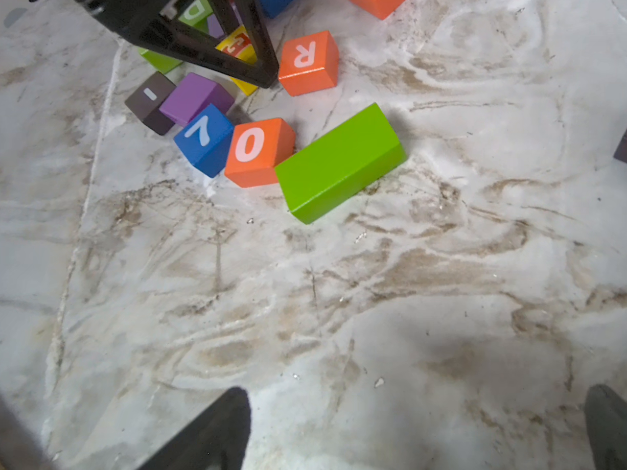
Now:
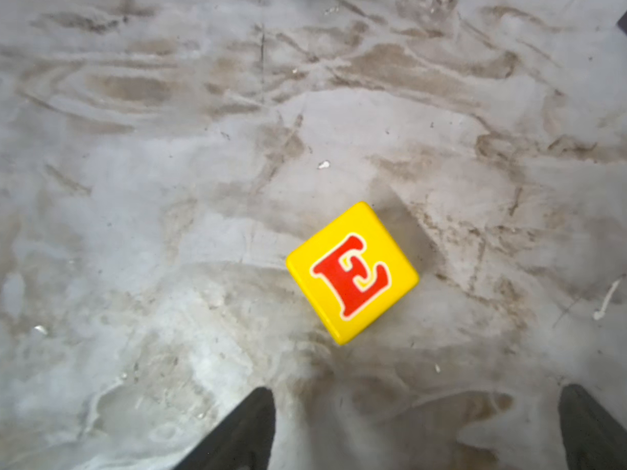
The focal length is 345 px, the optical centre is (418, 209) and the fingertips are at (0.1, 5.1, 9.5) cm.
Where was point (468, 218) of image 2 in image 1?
[526, 405]
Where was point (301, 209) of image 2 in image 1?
[367, 435]
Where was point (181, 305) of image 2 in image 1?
out of view
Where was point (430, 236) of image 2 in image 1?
[492, 436]
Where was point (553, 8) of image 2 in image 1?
[547, 166]
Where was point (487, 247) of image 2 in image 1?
[554, 435]
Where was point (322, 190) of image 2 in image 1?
[382, 409]
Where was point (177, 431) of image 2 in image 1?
out of view
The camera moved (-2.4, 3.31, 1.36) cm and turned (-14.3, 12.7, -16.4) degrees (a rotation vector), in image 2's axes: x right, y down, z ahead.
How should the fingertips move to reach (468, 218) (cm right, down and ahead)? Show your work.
Same point in image 1: (526, 405)
Lens distortion: small, but non-square pixels can throw off triangulation
Estimated depth ≈ 12.4 cm
Right of the camera = (x − centre x) × depth / focal length = (468 − 418) × 12.4 / 345 = 1.8 cm
Down from the camera = (y − centre y) × depth / focal length = (218 − 209) × 12.4 / 345 = 0.3 cm
Offset = (right, down, depth) − fingertips = (1.8, 0.3, 12.4) − (0.1, 5.1, 9.5) = (1.7, -4.8, 2.9) cm
Between the fingers? no
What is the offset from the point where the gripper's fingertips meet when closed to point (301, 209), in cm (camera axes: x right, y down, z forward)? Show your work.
Same point in image 1: (367, 435)
Lens distortion: small, but non-square pixels can throw off triangulation
Estimated depth ≈ 12.1 cm
Right of the camera = (x − centre x) × depth / focal length = (301 − 418) × 12.1 / 345 = -4.1 cm
Down from the camera = (y − centre y) × depth / focal length = (209 − 209) × 12.1 / 345 = 0.0 cm
Offset = (right, down, depth) − fingertips = (-4.1, 0.0, 12.1) − (0.1, 5.1, 9.5) = (-4.2, -5.1, 2.6) cm
Between the fingers? no
